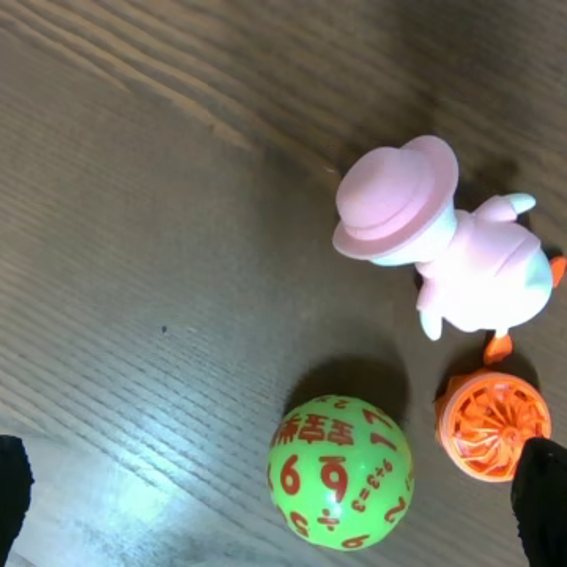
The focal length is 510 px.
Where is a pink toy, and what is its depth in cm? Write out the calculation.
Location: (490, 274)
Opposite edges: (354, 164), (538, 313)
Size in pixels = sqrt((538 - 354)^2 + (313 - 164)^2) = 237 px
Real size ≈ 10.4 cm
Distance = focal length * real size / size in pixels = 510 * 10.4 / 237 = 22.4 cm
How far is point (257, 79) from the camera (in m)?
0.268
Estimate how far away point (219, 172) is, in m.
0.269
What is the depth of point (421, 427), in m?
0.267
